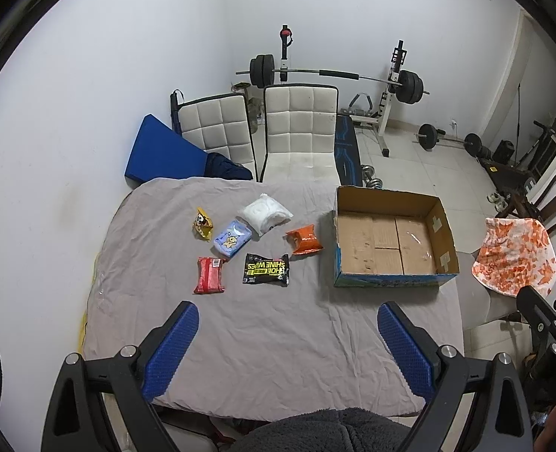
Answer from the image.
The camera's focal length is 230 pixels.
Question: Next: pixel <127, 331> or pixel <407, 146>, which is closer to the camera? Reply in plain English.
Answer: Pixel <127, 331> sits closer.

Question: Does the camera see pixel <292, 161> at a greater distance than pixel <292, 186>?
Answer: yes

Question: Let me know the depth of pixel <370, 197>. No need to be exact. Reply in plain English.
Answer: The camera is 63 cm from pixel <370, 197>.

